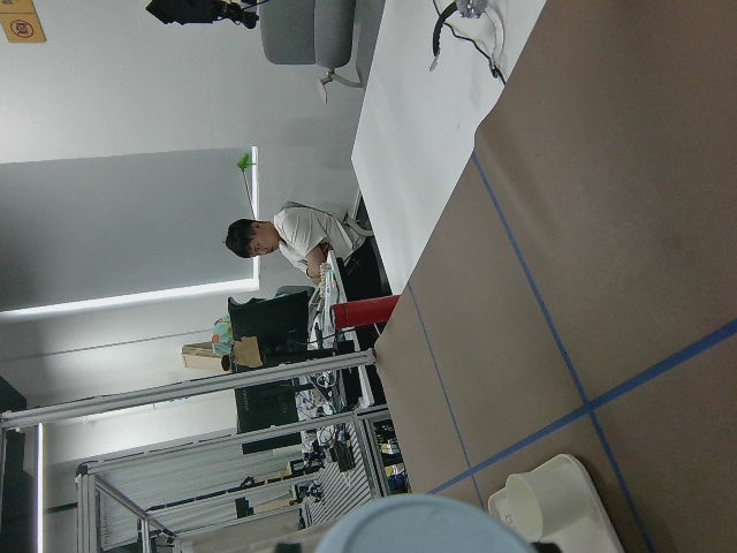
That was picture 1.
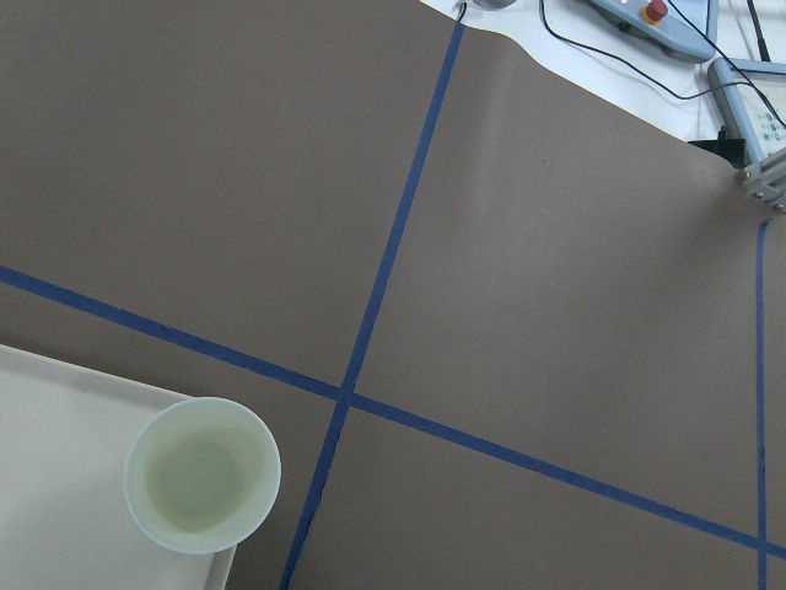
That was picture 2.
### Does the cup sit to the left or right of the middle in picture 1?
Right.

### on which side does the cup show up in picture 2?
Left.

